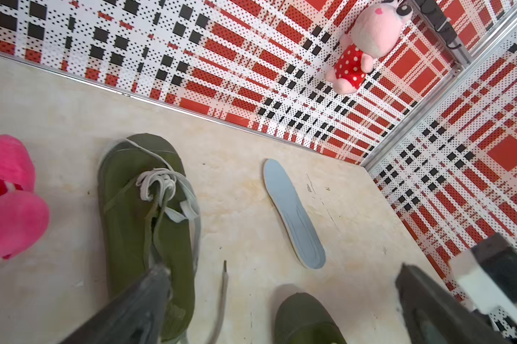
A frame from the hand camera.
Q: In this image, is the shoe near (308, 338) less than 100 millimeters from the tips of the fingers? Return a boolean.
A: False
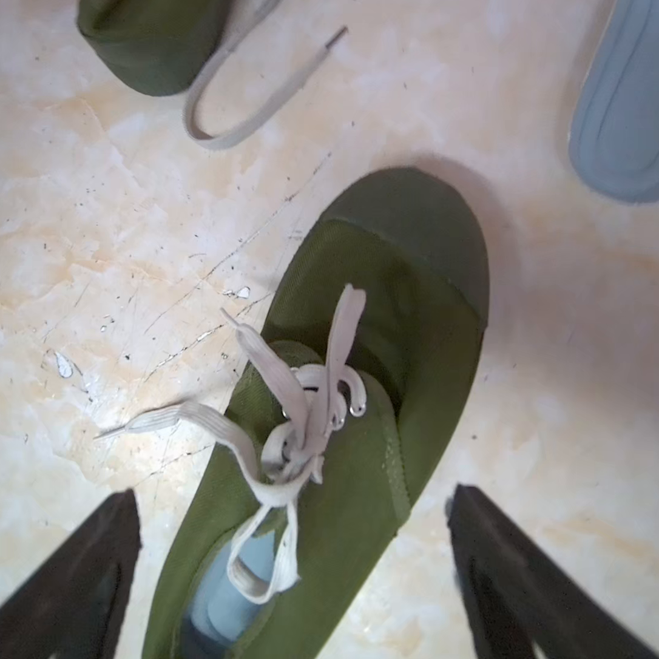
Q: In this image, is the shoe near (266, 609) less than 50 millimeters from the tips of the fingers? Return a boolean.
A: False
